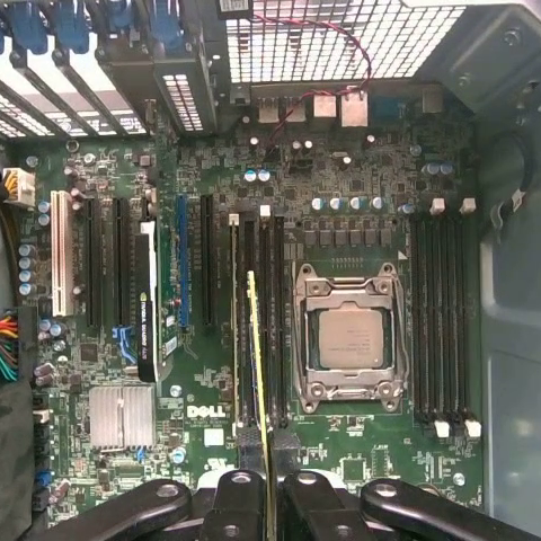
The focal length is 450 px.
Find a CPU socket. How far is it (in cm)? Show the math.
Location: (347, 337)
Edges: (348, 278), (350, 400)
Apparent size = √((350 - 348)² + (400 - 278)²) = 122 px
True size ≈ 8.3 cm
Distance = focal length × true size / apparent size = 450 × 8.3 / 122 = 30.6 cm
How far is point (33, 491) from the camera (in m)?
0.307
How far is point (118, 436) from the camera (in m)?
0.305
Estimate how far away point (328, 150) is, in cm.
31.1
